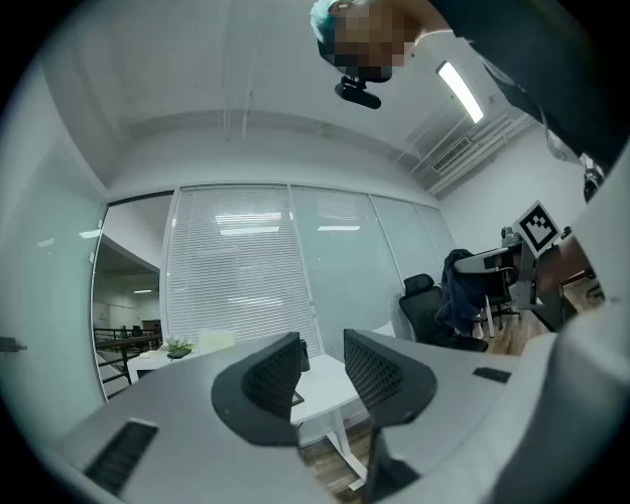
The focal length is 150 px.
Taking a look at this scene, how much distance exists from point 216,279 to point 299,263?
66.7cm

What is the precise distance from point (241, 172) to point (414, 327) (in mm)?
2282

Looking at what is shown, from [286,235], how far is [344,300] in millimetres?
755

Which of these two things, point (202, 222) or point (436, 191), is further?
point (436, 191)

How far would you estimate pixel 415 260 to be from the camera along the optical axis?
1.73 metres

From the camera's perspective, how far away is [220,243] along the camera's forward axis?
1114 millimetres

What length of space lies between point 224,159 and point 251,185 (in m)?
0.50

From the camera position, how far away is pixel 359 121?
1766mm

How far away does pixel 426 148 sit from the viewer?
217.6 cm

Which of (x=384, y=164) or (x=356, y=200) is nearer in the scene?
(x=356, y=200)

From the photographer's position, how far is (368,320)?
1252mm

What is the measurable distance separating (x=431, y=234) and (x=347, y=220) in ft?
5.36

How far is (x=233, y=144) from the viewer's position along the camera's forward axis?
148.1 cm

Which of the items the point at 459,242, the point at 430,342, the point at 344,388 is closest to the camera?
the point at 344,388

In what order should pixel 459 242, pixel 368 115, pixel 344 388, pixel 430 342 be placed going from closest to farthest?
pixel 344 388 < pixel 430 342 < pixel 368 115 < pixel 459 242

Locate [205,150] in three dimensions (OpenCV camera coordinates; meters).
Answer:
(-1.256, -1.159, 1.334)

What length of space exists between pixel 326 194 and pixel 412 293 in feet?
4.61

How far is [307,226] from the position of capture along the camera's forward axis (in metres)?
1.41

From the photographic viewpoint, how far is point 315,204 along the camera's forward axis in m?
1.53

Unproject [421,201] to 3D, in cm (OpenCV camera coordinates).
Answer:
(194.6, -93.7, 236.4)

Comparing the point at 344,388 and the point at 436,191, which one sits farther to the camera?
the point at 436,191

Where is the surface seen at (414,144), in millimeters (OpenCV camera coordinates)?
(1795, -1954, 2118)

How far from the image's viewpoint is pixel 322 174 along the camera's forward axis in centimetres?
172.3
